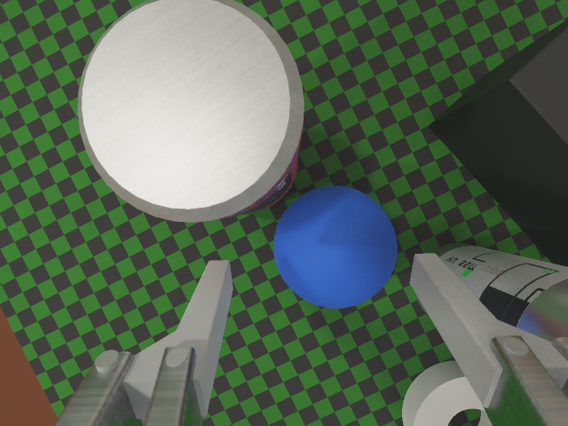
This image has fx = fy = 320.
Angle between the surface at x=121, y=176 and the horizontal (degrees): 0
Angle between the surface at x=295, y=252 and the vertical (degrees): 52
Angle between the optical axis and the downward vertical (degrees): 2
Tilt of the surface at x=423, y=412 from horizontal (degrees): 1
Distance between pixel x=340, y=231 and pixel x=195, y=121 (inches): 3
